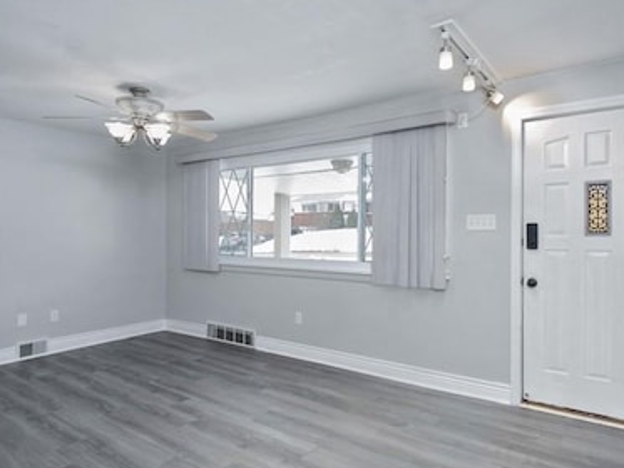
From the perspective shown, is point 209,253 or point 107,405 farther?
point 209,253

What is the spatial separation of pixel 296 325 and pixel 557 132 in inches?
115

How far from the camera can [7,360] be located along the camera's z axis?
431cm

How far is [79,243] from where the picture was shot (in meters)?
4.90

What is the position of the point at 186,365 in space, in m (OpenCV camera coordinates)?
(-1.22, 1.28, 4.18)

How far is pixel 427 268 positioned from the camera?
3.52m

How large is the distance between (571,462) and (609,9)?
97.1 inches

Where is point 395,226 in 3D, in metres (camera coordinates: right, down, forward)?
(0.73, -0.07, 3.72)

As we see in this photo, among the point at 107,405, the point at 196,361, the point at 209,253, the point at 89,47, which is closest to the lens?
the point at 89,47

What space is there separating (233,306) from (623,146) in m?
3.96

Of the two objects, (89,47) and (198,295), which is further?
(198,295)

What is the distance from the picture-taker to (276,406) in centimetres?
318

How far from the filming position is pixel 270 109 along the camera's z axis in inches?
160

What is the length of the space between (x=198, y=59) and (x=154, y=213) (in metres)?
3.16

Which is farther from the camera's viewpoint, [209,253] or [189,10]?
[209,253]

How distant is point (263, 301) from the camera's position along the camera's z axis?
4720mm

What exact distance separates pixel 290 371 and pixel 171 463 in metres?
1.67

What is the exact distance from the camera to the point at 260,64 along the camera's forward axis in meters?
2.97

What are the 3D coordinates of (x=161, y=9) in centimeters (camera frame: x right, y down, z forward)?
(-78, -116, 223)

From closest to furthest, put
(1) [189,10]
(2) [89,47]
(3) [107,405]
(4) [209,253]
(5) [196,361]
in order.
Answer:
1. (1) [189,10]
2. (2) [89,47]
3. (3) [107,405]
4. (5) [196,361]
5. (4) [209,253]

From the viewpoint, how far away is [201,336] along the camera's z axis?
207 inches

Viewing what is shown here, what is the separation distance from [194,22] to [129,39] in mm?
474

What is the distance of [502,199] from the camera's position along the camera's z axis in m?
3.24
